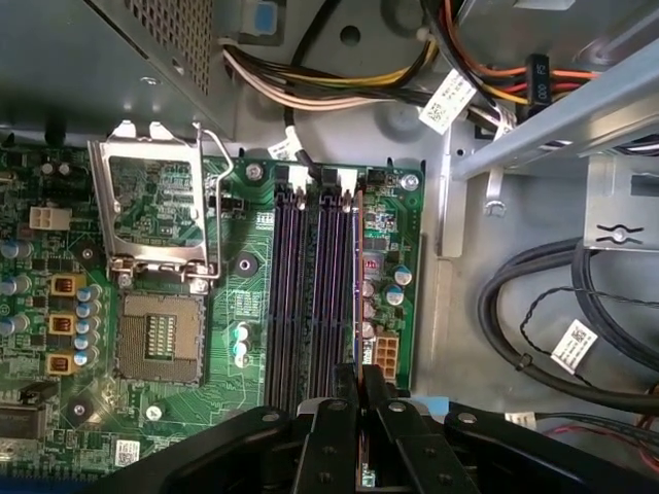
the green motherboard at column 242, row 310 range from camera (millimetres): 192
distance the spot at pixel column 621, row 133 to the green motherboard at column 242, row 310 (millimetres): 159
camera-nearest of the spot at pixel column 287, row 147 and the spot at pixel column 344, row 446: spot at pixel column 344, row 446
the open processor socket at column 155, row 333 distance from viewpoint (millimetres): 191
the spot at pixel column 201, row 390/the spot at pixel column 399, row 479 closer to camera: spot at pixel column 399, row 479
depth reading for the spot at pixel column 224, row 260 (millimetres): 191
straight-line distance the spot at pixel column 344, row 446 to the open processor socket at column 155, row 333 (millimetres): 133
